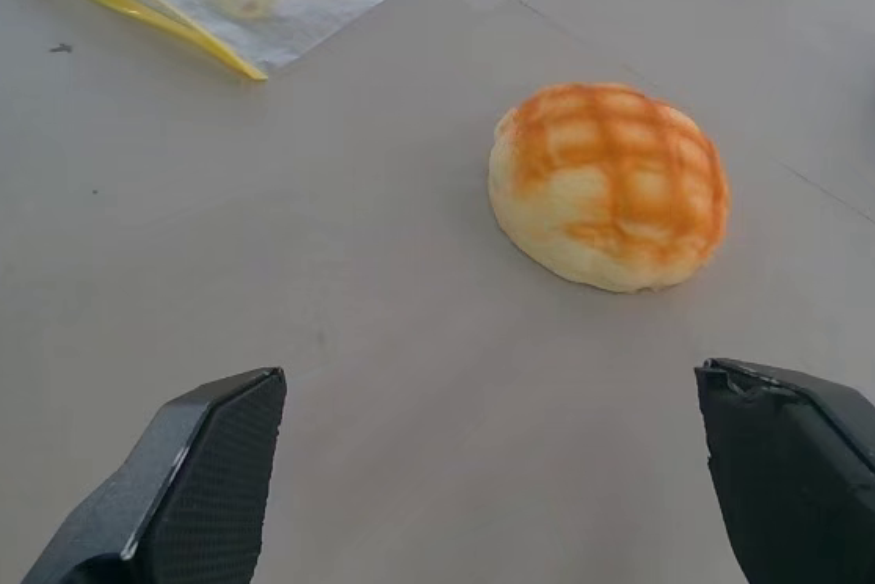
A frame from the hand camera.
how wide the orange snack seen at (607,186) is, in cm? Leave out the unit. 9.4
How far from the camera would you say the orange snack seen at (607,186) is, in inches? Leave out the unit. 8.5
